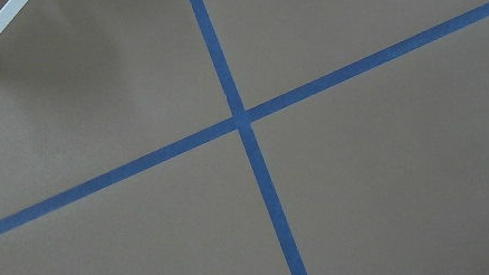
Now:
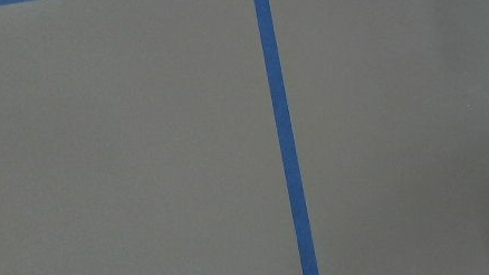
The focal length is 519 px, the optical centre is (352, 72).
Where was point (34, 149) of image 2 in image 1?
out of view
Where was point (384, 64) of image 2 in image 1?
[384, 190]
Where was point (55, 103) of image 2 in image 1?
out of view
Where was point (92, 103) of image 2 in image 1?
out of view
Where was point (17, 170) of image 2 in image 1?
out of view
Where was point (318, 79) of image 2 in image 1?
[324, 222]
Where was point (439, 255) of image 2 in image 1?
out of view
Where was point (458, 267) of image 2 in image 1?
out of view
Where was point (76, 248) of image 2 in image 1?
out of view
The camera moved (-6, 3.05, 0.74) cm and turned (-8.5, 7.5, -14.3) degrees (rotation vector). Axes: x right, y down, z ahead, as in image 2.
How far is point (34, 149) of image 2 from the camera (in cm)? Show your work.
Same point in image 1: out of view, so can't triangulate
Depth ≈ 32.6 cm
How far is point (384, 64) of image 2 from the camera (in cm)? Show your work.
Same point in image 1: (384, 190)
Lens distortion: small
Corrected for the turn = (384, 190) rotated by (8.5, -7.5, 14.3) degrees = (296, 108)
Shift in x = 296 - 384 = -88 px
Pixels from centre = 296 - 352 = -56 px
Depth = (focal length × move right - pixels from centre × move ahead) / shift = (519 × (-6) - (-56) × 0.74) / (-88) = (-3114 - (-41.44)) / (-88) = -3072.56 / (-88) = 34.9 cm
